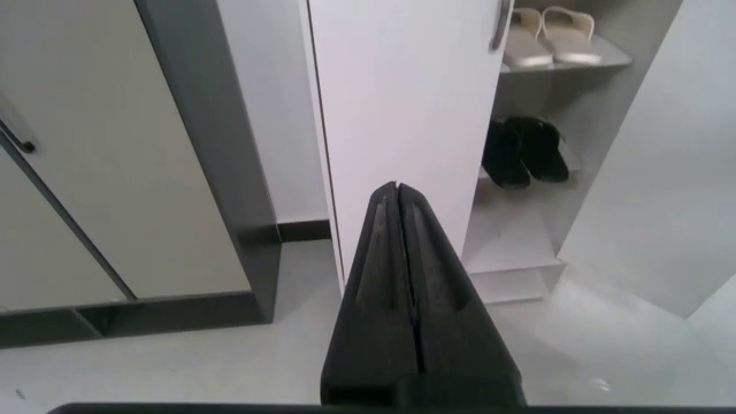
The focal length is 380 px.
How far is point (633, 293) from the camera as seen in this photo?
79.3 centimetres

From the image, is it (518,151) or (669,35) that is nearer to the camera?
(669,35)

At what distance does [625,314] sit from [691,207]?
412 mm

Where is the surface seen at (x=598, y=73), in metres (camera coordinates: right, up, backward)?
(0.436, 0.256, -0.701)

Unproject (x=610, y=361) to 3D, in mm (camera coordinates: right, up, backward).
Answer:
(564, -344, -863)

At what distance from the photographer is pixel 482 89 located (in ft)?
1.813

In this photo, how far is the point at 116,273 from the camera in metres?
0.771

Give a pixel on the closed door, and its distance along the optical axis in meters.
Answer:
(401, 104), 0.556 meters

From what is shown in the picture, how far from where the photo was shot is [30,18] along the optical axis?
0.450 metres

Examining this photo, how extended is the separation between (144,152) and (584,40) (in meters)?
0.731

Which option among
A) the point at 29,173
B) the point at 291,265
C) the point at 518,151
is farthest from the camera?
the point at 291,265

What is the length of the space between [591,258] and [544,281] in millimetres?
178

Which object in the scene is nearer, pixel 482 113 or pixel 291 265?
pixel 482 113

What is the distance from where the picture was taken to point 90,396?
0.816 m

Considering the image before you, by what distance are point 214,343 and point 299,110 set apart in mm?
591

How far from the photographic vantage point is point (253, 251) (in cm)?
82.7

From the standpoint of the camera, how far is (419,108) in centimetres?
56.3

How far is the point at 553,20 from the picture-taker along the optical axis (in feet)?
2.163
